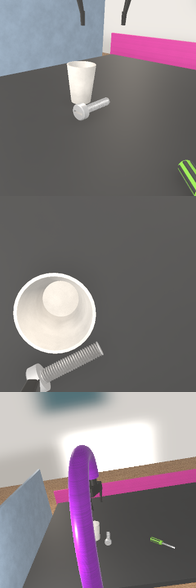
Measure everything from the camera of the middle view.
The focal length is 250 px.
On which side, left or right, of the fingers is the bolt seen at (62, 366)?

left

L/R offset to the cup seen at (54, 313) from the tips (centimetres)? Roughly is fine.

left 6 centimetres

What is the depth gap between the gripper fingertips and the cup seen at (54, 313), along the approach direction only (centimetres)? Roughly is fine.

19 centimetres

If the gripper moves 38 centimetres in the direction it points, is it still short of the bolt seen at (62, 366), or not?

no

